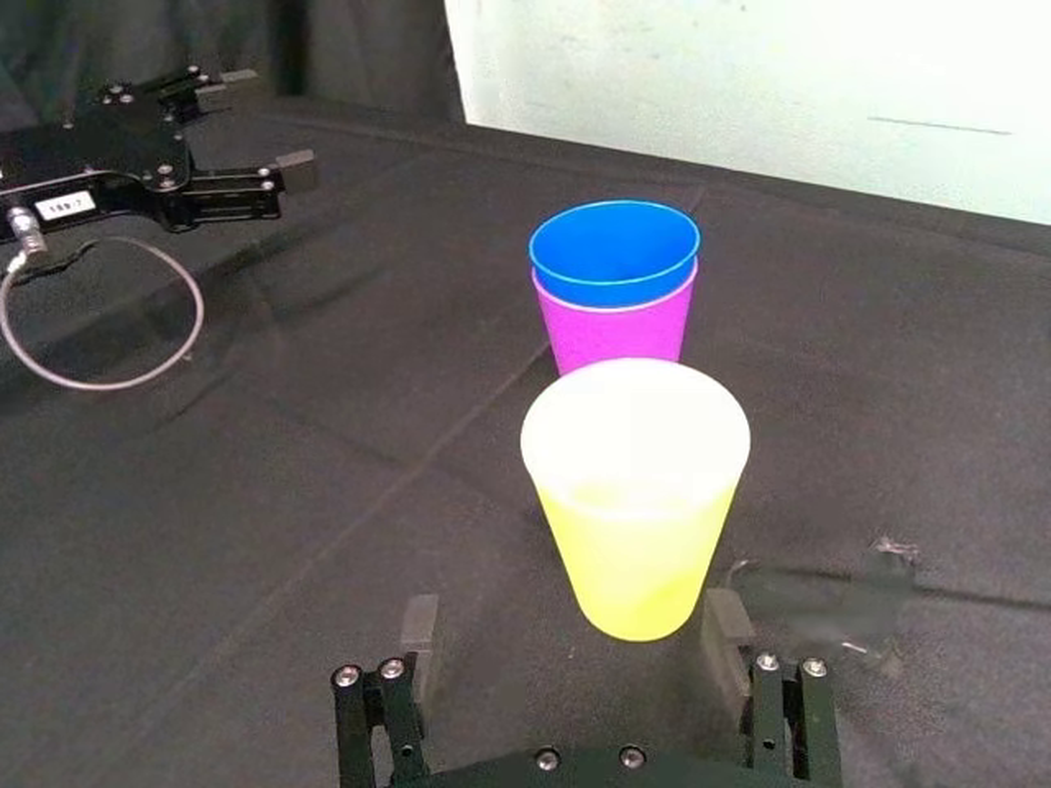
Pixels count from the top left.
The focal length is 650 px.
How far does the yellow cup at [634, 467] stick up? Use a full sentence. In this pose, the height of the yellow cup at [634, 467] is 0.083 meters.
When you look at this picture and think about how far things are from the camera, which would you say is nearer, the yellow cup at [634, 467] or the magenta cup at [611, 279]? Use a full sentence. Between the yellow cup at [634, 467] and the magenta cup at [611, 279], the one closer to the camera is the yellow cup.
